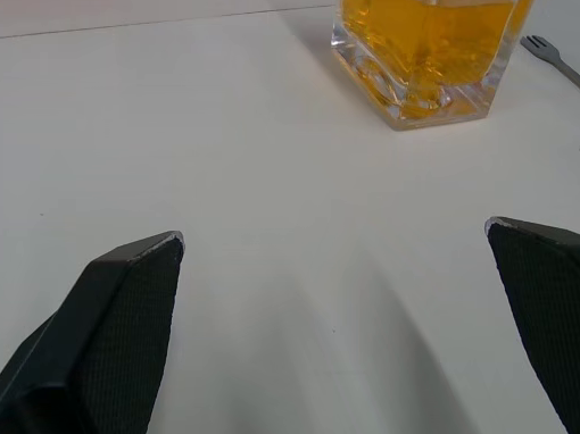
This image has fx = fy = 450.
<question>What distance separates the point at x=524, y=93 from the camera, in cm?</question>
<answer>The depth is 24.1 centimeters.</answer>
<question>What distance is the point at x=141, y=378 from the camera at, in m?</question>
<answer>Maybe 0.076 meters.</answer>
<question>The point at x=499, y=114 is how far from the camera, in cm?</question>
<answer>The point at x=499, y=114 sits about 22.6 centimeters away.</answer>
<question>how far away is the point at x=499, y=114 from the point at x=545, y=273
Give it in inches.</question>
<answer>It's about 6.7 inches.</answer>
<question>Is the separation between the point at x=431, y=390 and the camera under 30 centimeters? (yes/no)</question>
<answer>Yes</answer>
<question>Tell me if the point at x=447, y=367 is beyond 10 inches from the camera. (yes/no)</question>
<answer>No</answer>
